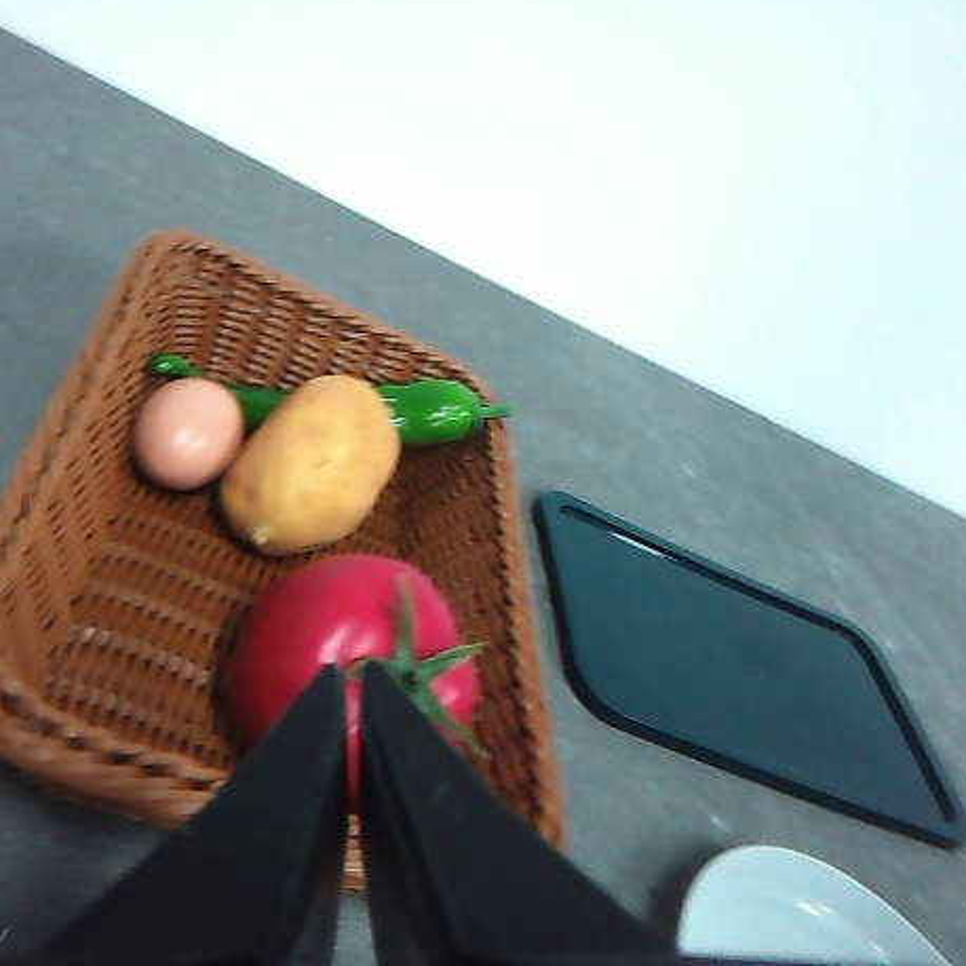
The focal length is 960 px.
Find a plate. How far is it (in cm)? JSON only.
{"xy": [762, 901], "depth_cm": 41.0}
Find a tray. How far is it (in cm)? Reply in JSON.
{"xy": [106, 587], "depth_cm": 35.0}
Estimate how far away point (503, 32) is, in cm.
68.4
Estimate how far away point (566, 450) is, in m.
0.642
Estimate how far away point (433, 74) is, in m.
0.702
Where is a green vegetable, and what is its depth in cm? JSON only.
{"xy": [433, 412], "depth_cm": 45.6}
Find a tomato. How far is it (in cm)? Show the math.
Location: (334, 612)
Opposite edges: (237, 647), (474, 654)
Size in the image = √((474 - 237)² + (654 - 647)²) = 237 px
Real size ≈ 7.7 cm
Depth = focal length × real size / size in the image = 960 × 7.7 / 237 = 31.2 cm
